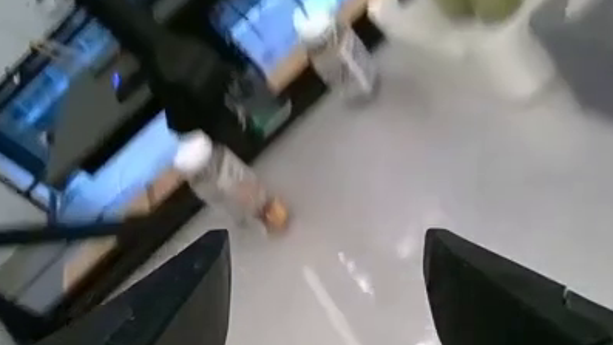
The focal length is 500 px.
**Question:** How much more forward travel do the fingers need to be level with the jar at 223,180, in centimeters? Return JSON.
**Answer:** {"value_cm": 37.5}

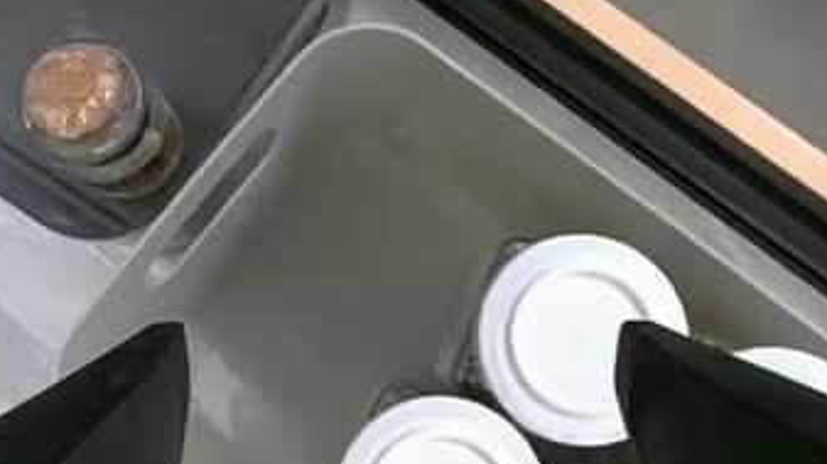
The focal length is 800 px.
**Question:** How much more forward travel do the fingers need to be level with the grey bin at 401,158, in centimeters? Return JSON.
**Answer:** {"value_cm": 18.5}

